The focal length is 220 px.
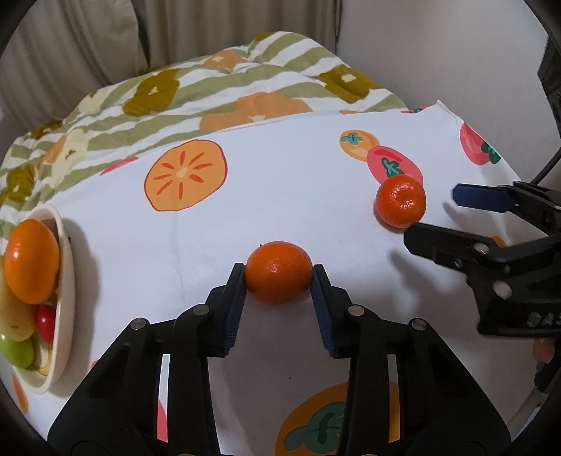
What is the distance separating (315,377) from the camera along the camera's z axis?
97mm

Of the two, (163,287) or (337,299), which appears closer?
(337,299)

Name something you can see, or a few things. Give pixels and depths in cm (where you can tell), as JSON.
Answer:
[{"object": "cream bowl", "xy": [66, 280]}, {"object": "white fruit-print cloth", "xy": [280, 196], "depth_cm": 16.3}, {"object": "small orange", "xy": [278, 280], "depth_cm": 10.1}]

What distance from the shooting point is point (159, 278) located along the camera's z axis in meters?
0.128

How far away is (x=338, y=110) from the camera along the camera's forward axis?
0.510 metres

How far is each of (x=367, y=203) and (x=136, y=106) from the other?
2.626ft

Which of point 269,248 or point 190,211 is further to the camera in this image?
point 190,211

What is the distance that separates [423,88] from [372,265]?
84.1cm

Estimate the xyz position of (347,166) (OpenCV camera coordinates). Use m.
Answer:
(0.060, -0.042, 0.179)

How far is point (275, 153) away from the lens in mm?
187

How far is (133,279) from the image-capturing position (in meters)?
0.127

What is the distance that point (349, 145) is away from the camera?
19.5 centimetres

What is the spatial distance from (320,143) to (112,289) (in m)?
0.222

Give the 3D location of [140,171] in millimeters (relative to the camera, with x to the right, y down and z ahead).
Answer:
(-139, -44, 182)

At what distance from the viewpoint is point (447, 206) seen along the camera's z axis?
0.516ft

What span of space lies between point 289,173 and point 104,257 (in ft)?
0.573

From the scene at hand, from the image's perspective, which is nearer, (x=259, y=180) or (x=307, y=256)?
(x=307, y=256)

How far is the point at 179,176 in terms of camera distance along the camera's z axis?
0.578 feet
